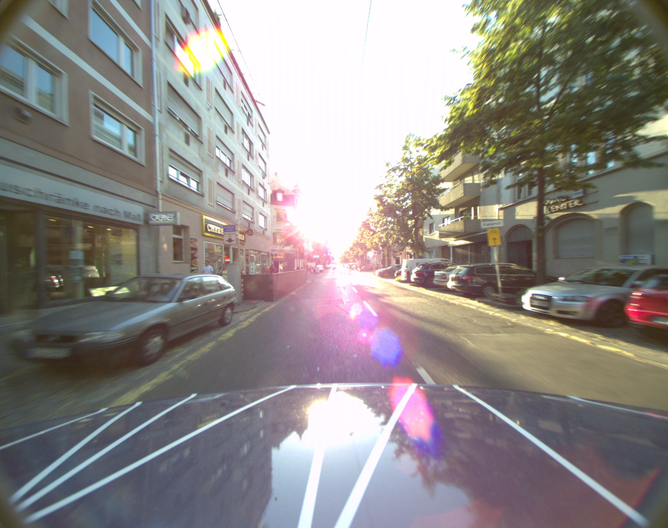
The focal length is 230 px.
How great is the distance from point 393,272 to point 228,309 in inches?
933

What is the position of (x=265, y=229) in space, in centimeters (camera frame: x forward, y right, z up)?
(2379, -712, 375)

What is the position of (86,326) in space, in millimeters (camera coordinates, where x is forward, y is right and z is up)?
(3451, -3657, -879)

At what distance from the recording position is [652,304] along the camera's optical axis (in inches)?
162

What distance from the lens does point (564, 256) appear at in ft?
42.2

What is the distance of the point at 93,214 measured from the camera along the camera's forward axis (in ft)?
21.8

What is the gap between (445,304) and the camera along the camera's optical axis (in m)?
10.00

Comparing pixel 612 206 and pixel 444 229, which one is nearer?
pixel 612 206

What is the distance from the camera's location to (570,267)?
12.3 meters

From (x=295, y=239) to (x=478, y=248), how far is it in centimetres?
1618

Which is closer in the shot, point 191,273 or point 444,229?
point 191,273

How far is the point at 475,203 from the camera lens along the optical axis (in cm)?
2016

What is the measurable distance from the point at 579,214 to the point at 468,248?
31.4 feet

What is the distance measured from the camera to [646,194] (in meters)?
9.12

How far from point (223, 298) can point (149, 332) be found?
233 centimetres

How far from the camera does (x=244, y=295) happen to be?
10234mm

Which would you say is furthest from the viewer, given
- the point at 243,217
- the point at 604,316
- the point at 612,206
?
the point at 243,217

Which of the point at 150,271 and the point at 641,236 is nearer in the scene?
the point at 150,271

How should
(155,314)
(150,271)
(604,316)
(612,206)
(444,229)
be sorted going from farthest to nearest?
(444,229), (612,206), (150,271), (604,316), (155,314)

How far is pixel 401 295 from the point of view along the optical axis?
12.9 metres

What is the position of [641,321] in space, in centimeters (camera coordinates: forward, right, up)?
(419, 546, -99)

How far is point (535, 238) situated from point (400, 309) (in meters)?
5.19

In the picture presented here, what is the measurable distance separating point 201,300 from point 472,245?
21561mm
